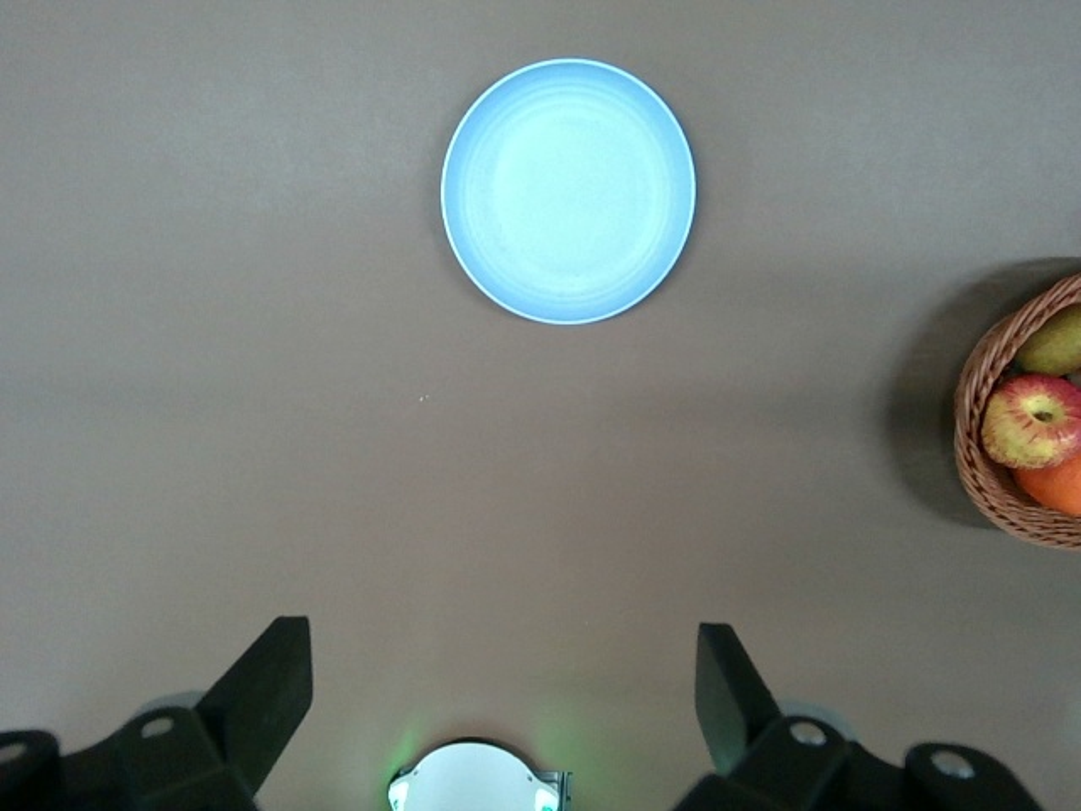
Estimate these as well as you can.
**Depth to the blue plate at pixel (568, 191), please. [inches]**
20.8 in.

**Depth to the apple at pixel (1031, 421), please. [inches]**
19.3 in.

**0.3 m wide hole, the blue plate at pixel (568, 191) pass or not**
Yes.

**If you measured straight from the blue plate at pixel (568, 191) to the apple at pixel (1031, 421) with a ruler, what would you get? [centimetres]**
39.7 cm.

